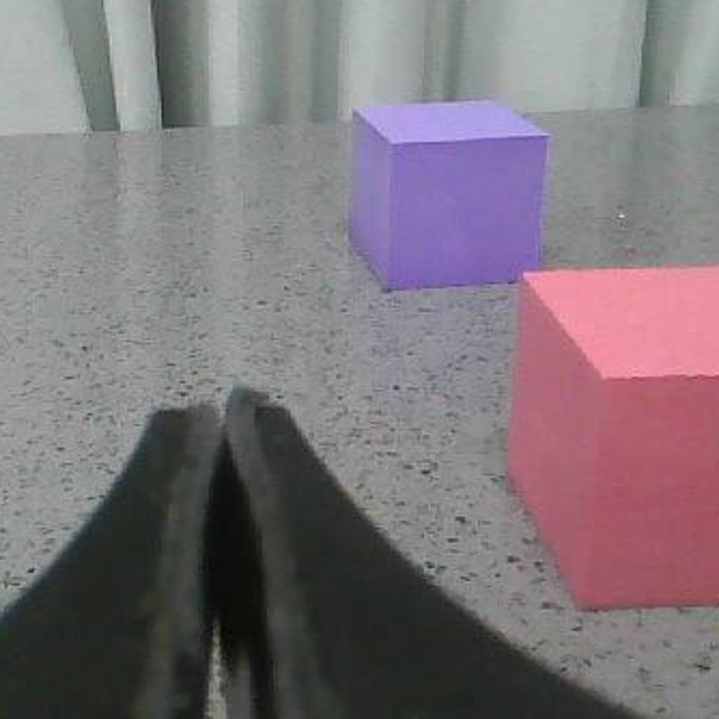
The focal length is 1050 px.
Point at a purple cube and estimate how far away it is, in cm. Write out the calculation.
Pixel: (446, 173)
Endpoints: (354, 194), (541, 194)
Apparent size = 541 - 354 = 187 px
True size ≈ 7.7 cm
Depth = focal length * true size / apparent size = 1050 * 7.7 / 187 = 43.2 cm
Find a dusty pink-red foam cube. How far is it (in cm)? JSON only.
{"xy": [696, 418], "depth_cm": 22.3}
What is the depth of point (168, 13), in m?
0.654
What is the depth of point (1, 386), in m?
0.344
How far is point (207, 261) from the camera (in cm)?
44.4
